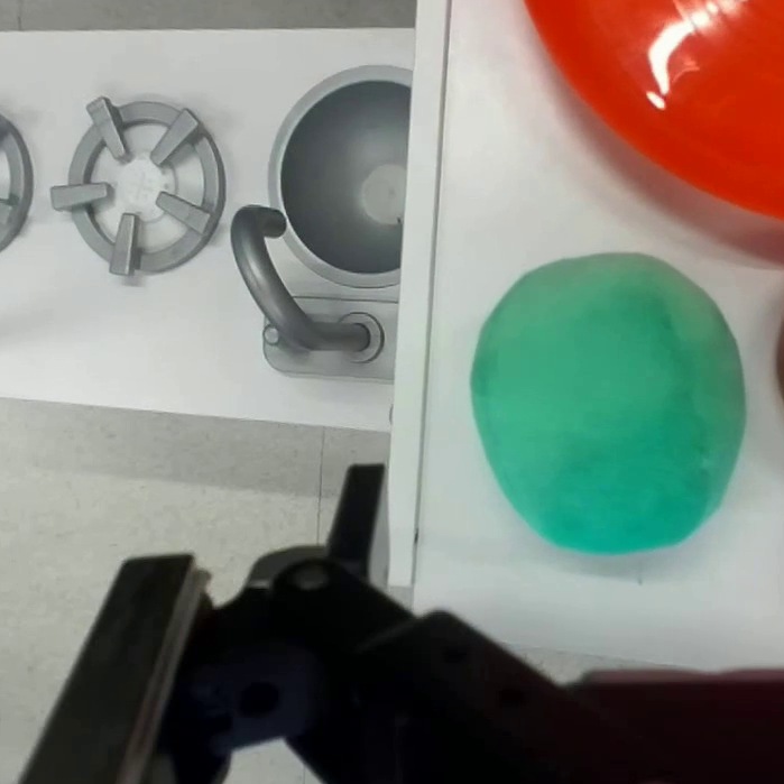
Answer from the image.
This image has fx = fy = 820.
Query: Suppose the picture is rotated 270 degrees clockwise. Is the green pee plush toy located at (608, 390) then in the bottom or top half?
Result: Top.
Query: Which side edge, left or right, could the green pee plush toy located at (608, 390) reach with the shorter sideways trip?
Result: Right.
